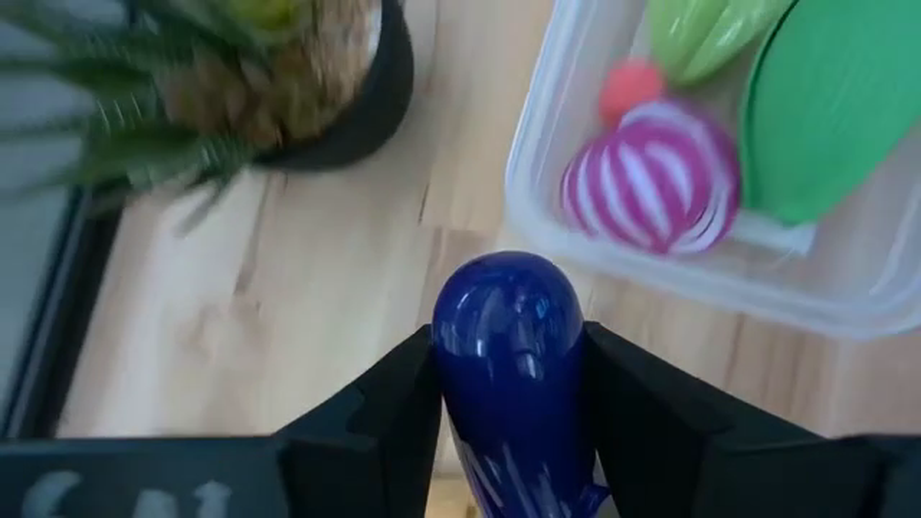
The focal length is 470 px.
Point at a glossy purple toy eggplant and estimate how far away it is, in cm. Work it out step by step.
Position in the image: (507, 323)
Endpoints: (446, 399), (579, 379)
Apparent size = √((579 - 446)² + (399 - 379)²) = 134 px
True size ≈ 2.6 cm
Depth = focal length × true size / apparent size = 470 × 2.6 / 134 = 9.1 cm
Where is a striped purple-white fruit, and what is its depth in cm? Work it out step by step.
Position in the image: (651, 179)
Endpoints: (578, 153), (739, 197)
Apparent size = √((739 - 578)² + (197 - 153)²) = 167 px
True size ≈ 5.2 cm
Depth = focal length × true size / apparent size = 470 × 5.2 / 167 = 14.6 cm
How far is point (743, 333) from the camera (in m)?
0.173
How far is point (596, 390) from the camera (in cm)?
9.2
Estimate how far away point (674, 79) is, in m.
0.178
